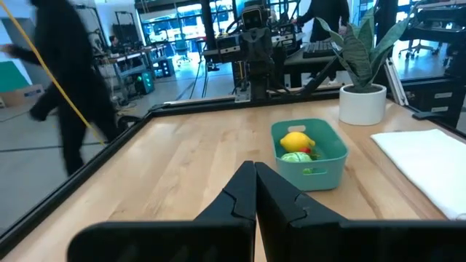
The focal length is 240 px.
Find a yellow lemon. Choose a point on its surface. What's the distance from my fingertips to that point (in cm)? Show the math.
Where the fingertips would meet: pixel (256, 174), depth ≈ 11.0 cm
Yellow lemon: pixel (296, 141), depth ≈ 41.4 cm
Forward = object depth − fingertip depth = 41.4 − 11.0 = 30.4 cm
Right of the fingertips ≈ 9.8 cm
Down from the fingertips ≈ -0.5 cm
Total distance = √(forward² + right² + down²) = √(30.4² + 9.8² + (-0.5)²) = 31.9 cm
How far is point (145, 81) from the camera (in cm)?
439.3
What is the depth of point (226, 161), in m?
0.47
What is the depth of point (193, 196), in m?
0.38
